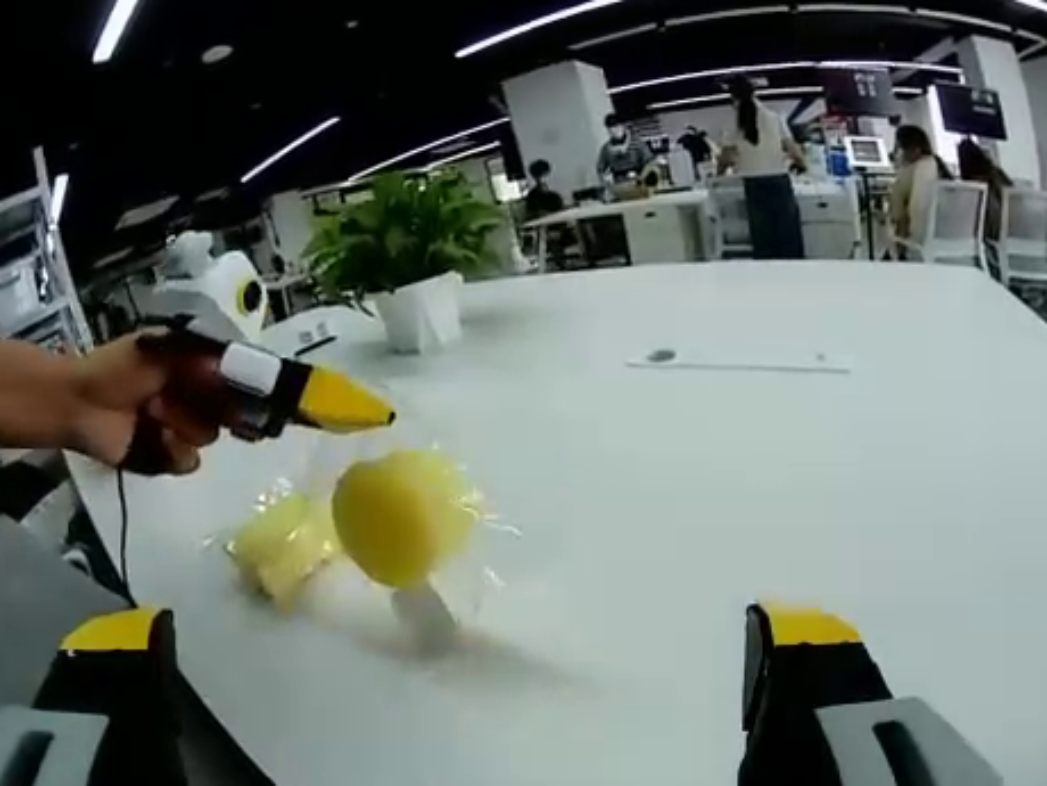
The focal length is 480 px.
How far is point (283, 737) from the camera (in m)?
0.23
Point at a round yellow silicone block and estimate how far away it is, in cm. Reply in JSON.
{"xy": [404, 513], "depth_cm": 24.2}
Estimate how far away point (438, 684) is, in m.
0.25
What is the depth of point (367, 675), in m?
0.26
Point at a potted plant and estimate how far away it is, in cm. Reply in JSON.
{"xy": [399, 251], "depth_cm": 75.4}
